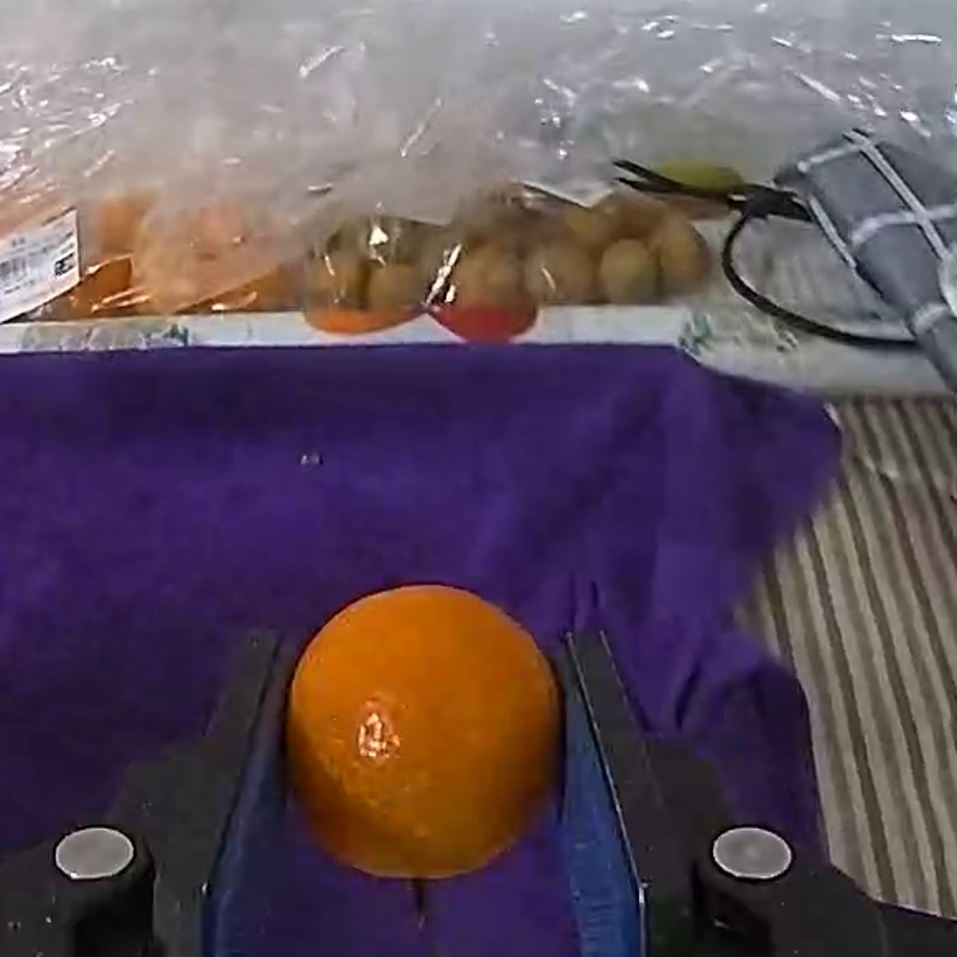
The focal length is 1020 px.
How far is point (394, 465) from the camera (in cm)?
32.9
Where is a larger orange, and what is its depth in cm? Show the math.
Location: (424, 705)
Endpoints: (287, 732), (557, 732)
Size in the image = 557 − 287 = 270 px
True size ≈ 2.8 cm
Distance = focal length × true size / size in the image = 1020 × 2.8 / 270 = 10.6 cm
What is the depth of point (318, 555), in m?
0.309
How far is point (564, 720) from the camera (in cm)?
10.5
